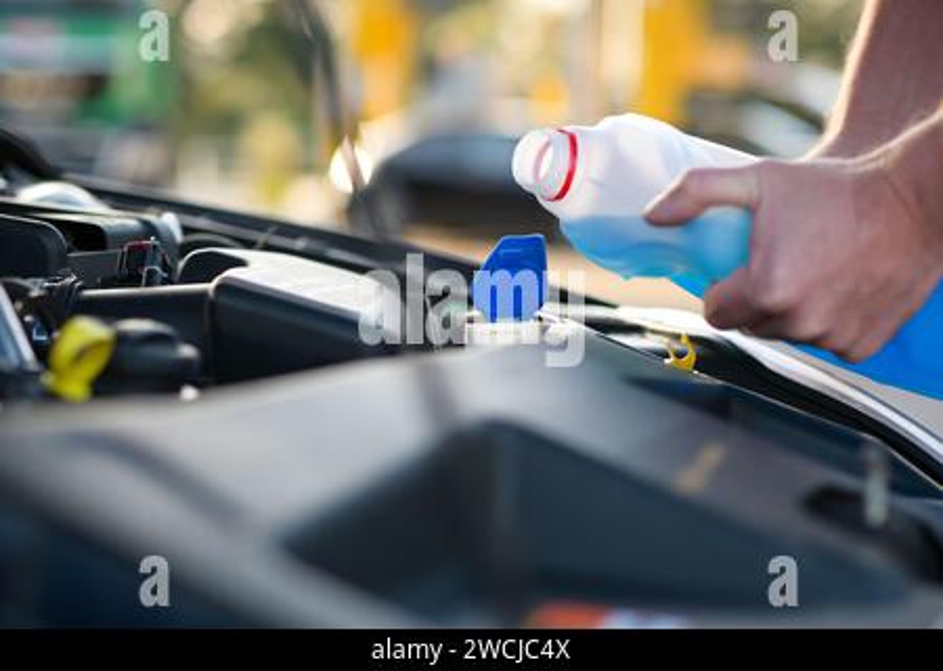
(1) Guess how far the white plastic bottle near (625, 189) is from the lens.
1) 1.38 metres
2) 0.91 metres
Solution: 1
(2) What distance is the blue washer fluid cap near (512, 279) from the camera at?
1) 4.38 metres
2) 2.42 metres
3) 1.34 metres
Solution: 3
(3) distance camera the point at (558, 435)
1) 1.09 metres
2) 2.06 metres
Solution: 1
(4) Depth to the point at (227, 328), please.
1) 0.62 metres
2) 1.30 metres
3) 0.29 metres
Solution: 2
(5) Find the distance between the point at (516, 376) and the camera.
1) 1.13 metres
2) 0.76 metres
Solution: 1
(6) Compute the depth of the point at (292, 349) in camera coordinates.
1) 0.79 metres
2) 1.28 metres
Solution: 2
